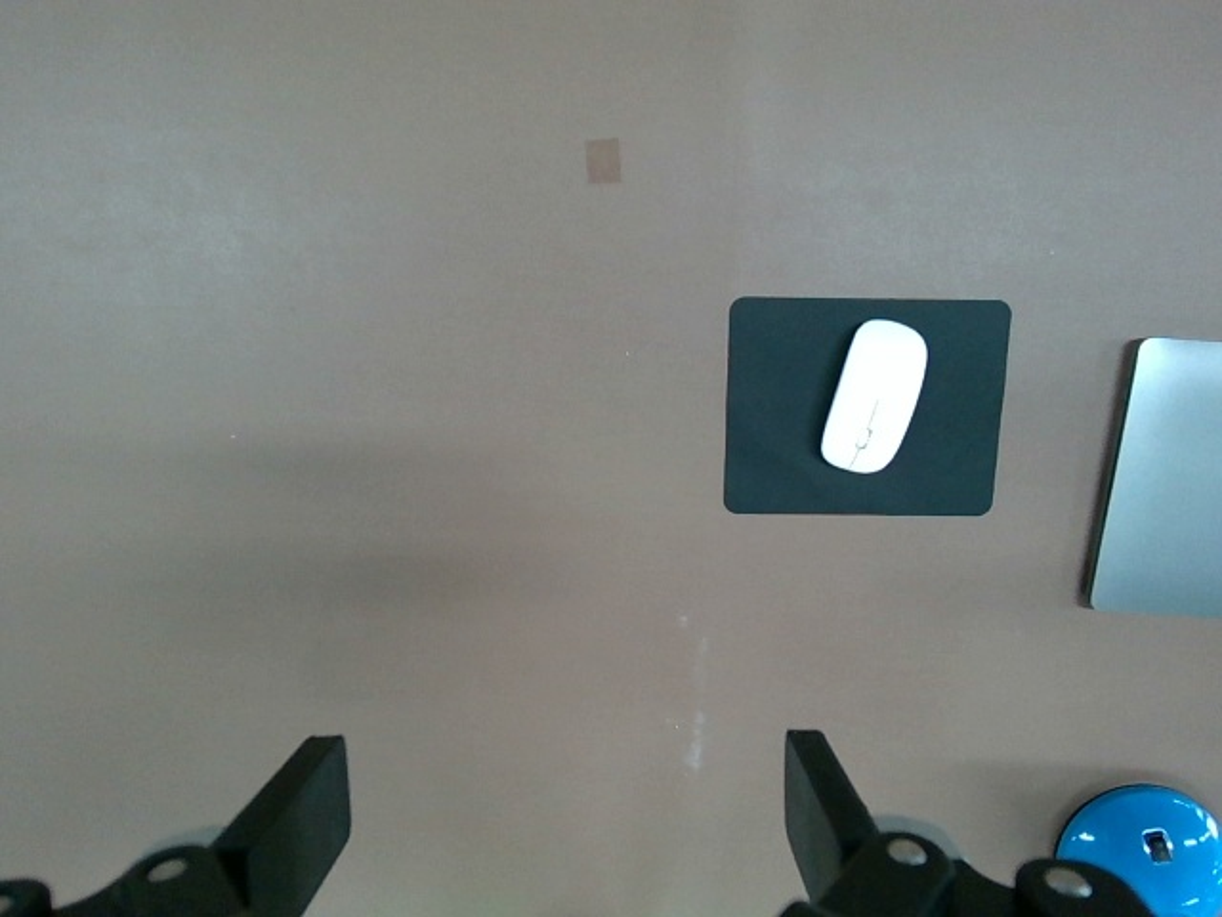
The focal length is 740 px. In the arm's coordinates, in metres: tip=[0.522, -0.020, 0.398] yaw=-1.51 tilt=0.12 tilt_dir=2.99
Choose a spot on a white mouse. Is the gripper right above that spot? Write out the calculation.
White mouse: at (888, 354)
Where the gripper would land: (616, 441)
Gap right in the picture ≈ 0.197 m
Gap up in the picture ≈ 0.062 m
Picture right, in the arm's axes = (cos(yaw), sin(yaw)) = (cos(-1.51), sin(-1.51)) = (0.061, -0.998)
Picture up, in the arm's axes = (-sin(yaw), cos(yaw)) = (0.998, 0.061)
Move = gap right × picture right + gap up × picture up = 0.197 × (0.061, -0.998) + 0.062 × (0.998, 0.061) = (0.074, -0.193) m
New position = tip + move = (0.522, -0.020) + (0.074, -0.193) = (0.596, -0.213) m
Length of the move = √(0.074² + (-0.193)²) = 0.207 m
Lined up (within 0.02 m)? 0.207 ≥ 0.02, so no
